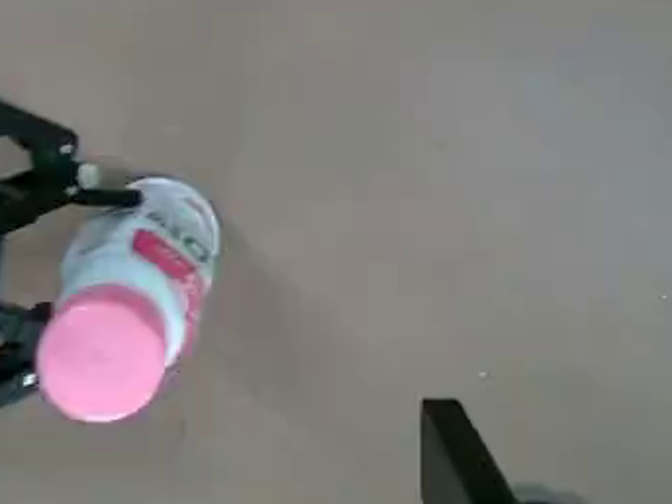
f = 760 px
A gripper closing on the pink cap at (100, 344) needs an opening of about 0.038 m.
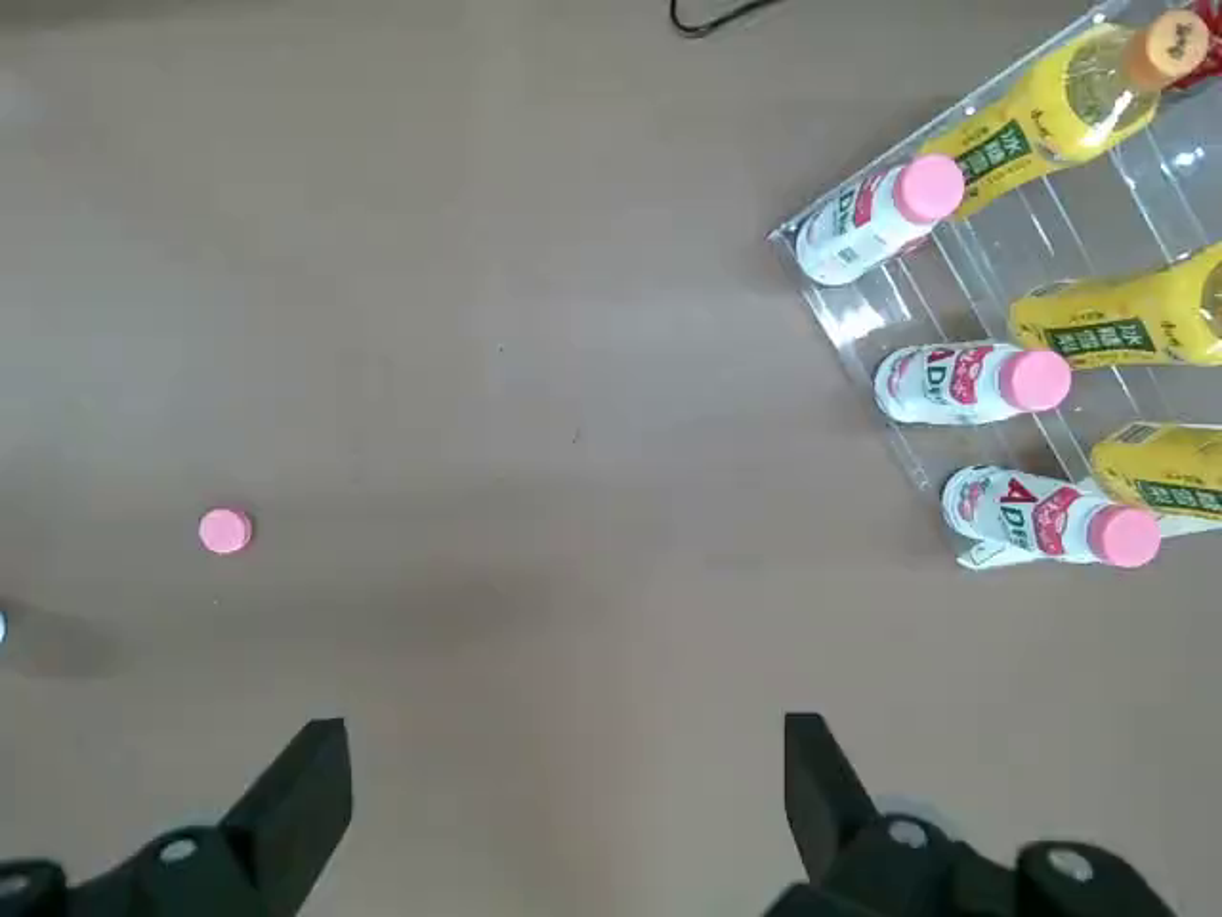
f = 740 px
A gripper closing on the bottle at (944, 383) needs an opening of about 0.055 m.
